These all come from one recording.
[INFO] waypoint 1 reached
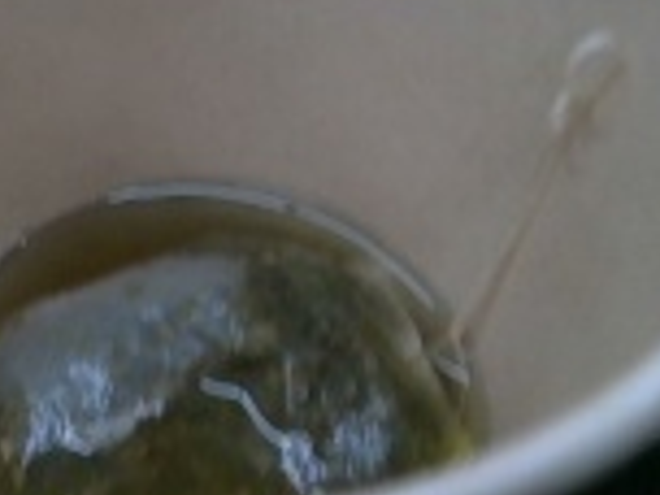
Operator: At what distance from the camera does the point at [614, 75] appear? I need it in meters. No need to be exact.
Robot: Somewhere near 0.08 m.
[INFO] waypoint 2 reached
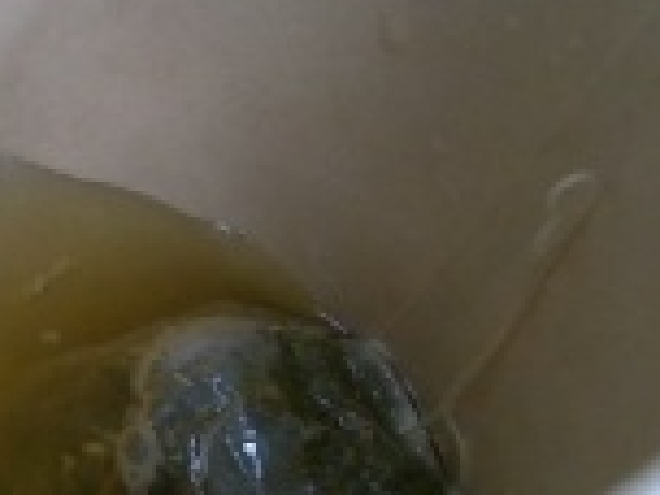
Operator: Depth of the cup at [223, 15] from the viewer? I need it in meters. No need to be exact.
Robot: It's about 0.08 m away.
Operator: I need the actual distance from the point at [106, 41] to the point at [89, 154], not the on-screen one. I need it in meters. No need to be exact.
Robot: Estimated: 0.01 m.
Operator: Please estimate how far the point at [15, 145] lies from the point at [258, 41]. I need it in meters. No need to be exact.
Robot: About 0.02 m, straight-line.
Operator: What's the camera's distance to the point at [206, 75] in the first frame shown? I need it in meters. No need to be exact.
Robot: 0.08 m or so.
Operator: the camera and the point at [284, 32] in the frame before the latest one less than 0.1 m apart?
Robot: Yes.
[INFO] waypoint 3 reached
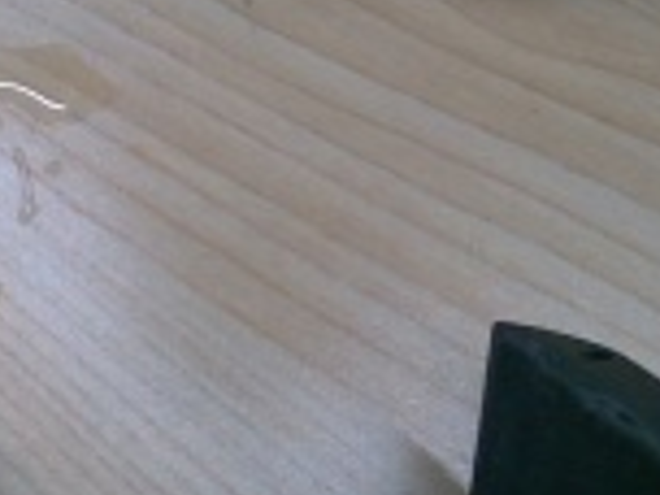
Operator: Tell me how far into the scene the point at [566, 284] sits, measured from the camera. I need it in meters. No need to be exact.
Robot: It's about 0.13 m away.
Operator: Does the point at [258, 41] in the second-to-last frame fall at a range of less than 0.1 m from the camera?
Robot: Yes.
